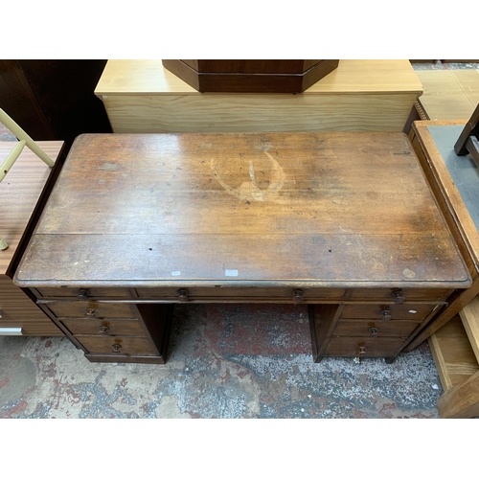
[request] Looking at this photo, what's the depth of the dark wood box near 252,75?
[reply] Approximately 1.53 meters
[request] From the image, estimate how long the dark wood box near 252,75 really is.
[reply] Approximately 0.55 meters
